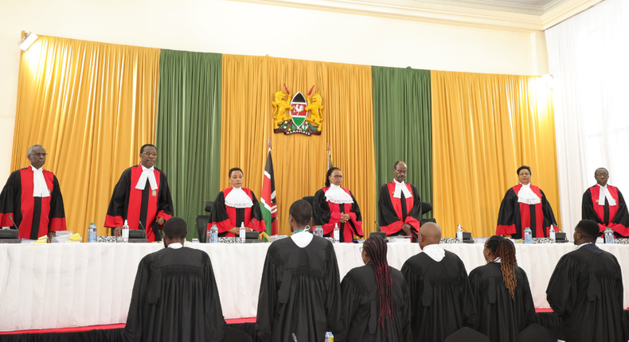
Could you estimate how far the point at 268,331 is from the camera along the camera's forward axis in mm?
3932

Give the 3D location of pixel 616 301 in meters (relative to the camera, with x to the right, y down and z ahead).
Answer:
(3.16, 1.37, 5.21)

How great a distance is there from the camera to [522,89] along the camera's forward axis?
11.7m

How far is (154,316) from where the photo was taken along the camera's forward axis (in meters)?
4.00

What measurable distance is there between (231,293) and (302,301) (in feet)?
5.88

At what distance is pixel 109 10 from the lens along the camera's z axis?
31.7 ft

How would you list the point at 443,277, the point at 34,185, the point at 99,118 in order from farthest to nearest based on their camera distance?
the point at 99,118
the point at 34,185
the point at 443,277

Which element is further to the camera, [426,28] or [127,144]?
[426,28]

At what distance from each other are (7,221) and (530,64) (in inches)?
445

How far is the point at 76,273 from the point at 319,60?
704 cm

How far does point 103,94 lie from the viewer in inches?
362

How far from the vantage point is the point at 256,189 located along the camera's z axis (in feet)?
32.1

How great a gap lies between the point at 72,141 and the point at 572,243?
827 cm

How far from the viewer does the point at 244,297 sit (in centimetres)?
561

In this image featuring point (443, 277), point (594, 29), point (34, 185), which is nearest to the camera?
point (443, 277)

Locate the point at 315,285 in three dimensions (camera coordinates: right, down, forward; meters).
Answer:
(0.01, 0.93, 4.06)

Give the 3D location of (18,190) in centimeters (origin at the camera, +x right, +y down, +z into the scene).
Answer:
(-400, 26, 675)

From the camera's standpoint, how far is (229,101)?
9906 millimetres

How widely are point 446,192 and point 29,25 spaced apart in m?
8.86

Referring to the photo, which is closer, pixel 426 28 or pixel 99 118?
pixel 99 118

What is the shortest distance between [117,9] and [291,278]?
786cm

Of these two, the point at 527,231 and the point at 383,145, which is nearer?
the point at 527,231

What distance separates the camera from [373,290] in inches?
152
